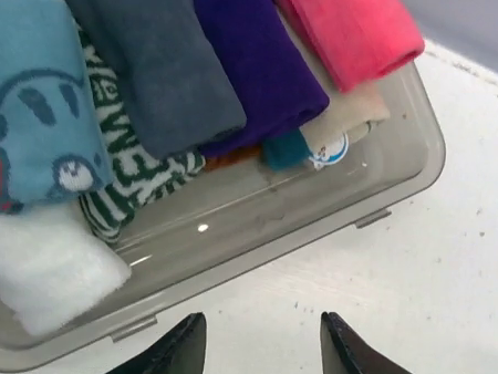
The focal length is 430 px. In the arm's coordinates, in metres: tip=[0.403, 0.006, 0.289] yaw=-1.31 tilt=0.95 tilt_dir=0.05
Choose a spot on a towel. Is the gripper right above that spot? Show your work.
Towel: at (4, 33)
Spot straight below the gripper: (196, 294)
Error right in the image: about -0.121 m
Error up in the image: about 0.151 m
Image right, in the arm's axes = (cos(yaw), sin(yaw)) = (cos(-1.31), sin(-1.31)) = (0.258, -0.966)
Image up, in the arm's axes = (-sin(yaw), cos(yaw)) = (0.966, 0.258)
Move = error right * image right + error up * image up = -0.121 * (0.258, -0.966) + 0.151 * (0.966, 0.258) = (0.115, 0.156) m
New position = tip + move = (0.403, 0.006) + (0.115, 0.156) = (0.518, 0.162) m
Length of the move = sqrt(0.115^2 + 0.156^2) = 0.194 m
Lined up (within 0.02 m)? 0.194 >= 0.02, so no
